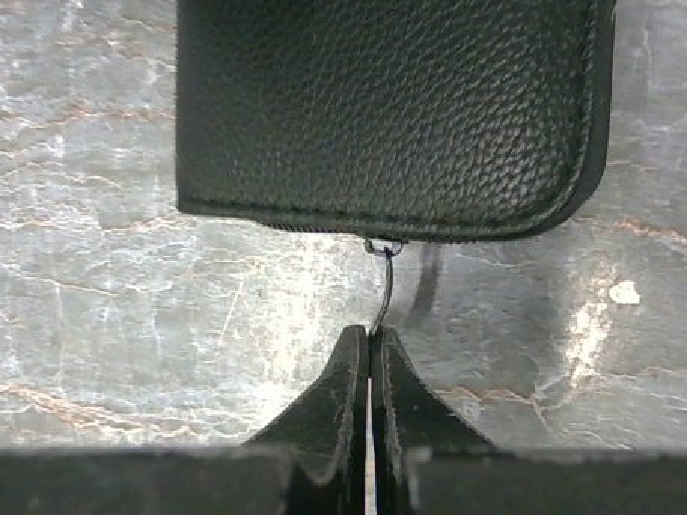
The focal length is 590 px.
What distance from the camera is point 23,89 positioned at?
18.6 cm

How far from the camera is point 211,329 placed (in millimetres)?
174

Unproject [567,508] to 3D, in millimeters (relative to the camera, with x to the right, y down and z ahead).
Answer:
(12, 14, 31)

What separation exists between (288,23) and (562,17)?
0.058 meters

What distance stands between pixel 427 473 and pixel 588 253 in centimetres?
12.5

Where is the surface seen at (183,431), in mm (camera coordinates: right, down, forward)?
(-48, 52, 180)

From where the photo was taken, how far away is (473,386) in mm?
154

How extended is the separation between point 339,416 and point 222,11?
0.099 m

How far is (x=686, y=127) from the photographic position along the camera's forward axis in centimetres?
13.5

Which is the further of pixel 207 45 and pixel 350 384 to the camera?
pixel 207 45

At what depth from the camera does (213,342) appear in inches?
6.87

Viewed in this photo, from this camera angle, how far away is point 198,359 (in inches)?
6.94

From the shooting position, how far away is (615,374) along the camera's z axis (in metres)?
0.144

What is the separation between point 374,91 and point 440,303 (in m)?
0.059

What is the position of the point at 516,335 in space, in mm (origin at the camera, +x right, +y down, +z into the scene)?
(45, 20, 150)

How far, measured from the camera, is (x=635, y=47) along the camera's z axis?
0.450 feet

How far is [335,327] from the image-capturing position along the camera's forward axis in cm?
16.4

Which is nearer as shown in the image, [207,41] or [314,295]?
[207,41]

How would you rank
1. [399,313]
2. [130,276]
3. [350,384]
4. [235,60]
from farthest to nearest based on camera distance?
[130,276]
[399,313]
[235,60]
[350,384]

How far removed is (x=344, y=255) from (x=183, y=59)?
0.064 m

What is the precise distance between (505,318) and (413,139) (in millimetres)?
57

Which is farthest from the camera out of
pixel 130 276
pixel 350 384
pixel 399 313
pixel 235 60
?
pixel 130 276
